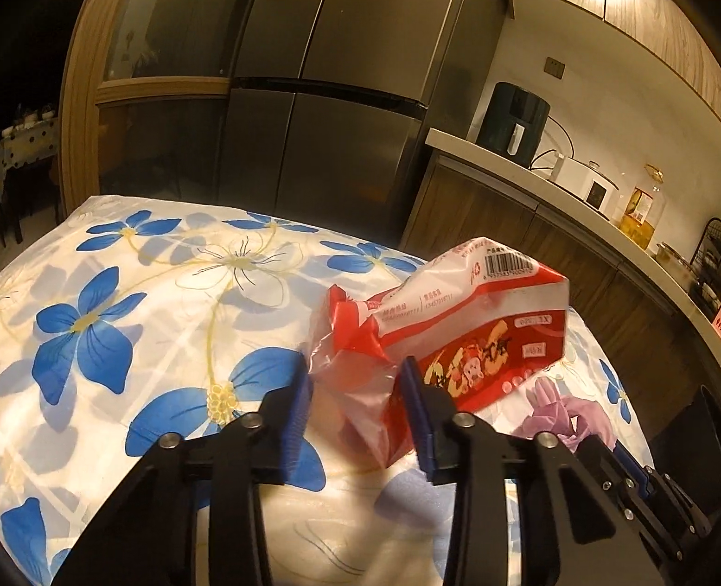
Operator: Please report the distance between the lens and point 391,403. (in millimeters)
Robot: I'd say 106 millimeters.
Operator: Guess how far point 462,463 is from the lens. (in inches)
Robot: Roughly 2.5 inches.
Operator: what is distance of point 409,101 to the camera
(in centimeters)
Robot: It's about 54.5 centimeters away.
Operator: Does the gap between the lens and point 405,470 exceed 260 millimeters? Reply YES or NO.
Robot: NO
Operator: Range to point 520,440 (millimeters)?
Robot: Somewhere near 72 millimeters.
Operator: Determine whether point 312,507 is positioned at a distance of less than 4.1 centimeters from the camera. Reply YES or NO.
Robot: NO
